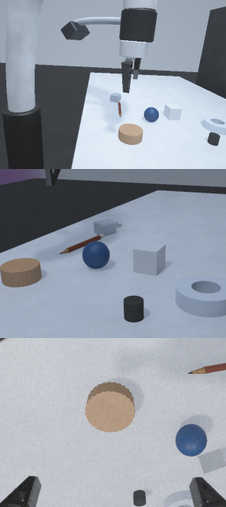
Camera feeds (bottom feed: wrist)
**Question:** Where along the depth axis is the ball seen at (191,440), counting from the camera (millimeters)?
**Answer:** 230 mm

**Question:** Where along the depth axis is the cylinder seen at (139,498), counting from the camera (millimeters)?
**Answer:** 329 mm

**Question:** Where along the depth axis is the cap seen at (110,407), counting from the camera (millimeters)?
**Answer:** 221 mm

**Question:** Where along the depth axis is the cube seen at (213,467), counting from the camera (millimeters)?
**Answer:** 267 mm

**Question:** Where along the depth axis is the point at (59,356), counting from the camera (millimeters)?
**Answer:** 210 mm

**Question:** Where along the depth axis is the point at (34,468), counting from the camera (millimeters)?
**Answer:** 316 mm

